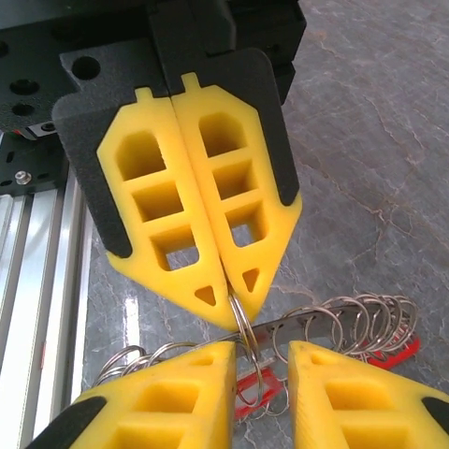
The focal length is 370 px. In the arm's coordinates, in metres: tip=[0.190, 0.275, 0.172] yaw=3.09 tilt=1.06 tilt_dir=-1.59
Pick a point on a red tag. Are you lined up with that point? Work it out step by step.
Red tag: pixel (242, 409)
Going straight down, the gripper lands at: (279, 426)
Offset right in the picture ≈ -0.022 m
Offset up in the picture ≈ 0.009 m
Picture right, in the arm's axes = (cos(yaw), sin(yaw)) = (cos(3.09), sin(3.09)) = (-0.999, 0.052)
Picture up, in the arm's axes = (-sin(yaw), cos(yaw)) = (-0.052, -0.999)
Move = offset right · picture right + offset up · picture up = -0.022 · (-0.999, 0.052) + 0.009 · (-0.052, -0.999) = (0.022, -0.010) m
New position = tip + move = (0.190, 0.275) + (0.022, -0.010) = (0.212, 0.265) m
Length of the move = √(0.022² + (-0.010)²) = 0.024 m
Lined up (within 0.02 m)? 0.024 ≥ 0.02, so no
